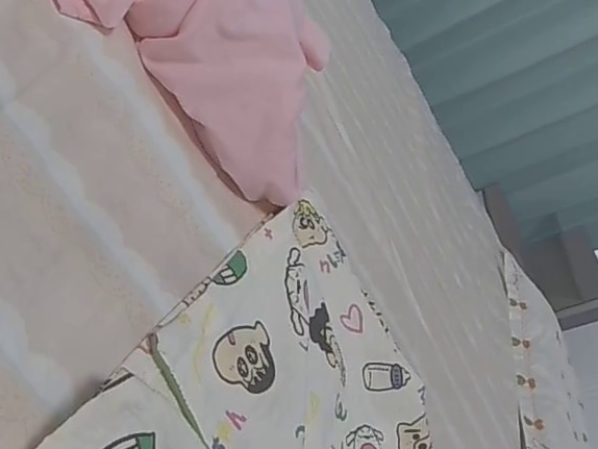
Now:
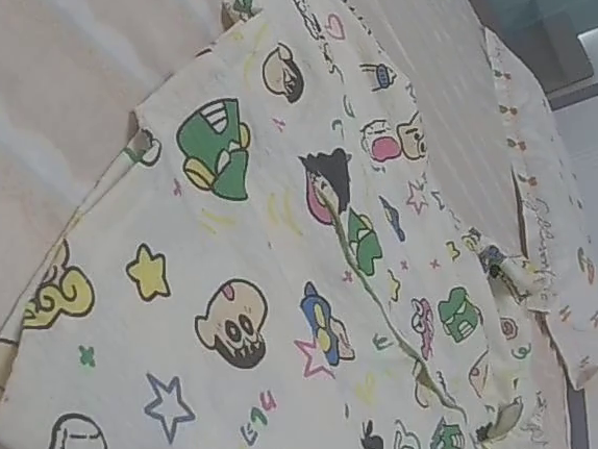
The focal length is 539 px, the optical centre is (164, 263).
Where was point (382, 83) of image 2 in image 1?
[392, 384]
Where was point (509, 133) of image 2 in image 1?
[520, 370]
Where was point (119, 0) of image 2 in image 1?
[110, 369]
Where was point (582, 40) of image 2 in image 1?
out of view
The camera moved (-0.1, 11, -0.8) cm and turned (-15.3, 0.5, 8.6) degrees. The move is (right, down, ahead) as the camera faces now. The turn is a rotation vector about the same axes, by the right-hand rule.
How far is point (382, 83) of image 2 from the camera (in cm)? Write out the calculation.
In image 1: (392, 384)
Lens distortion: too large to triangulate
Depth ≈ 41.2 cm
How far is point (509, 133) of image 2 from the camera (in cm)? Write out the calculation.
In image 1: (520, 370)
Lens distortion: too large to triangulate
Depth ≈ 94.3 cm
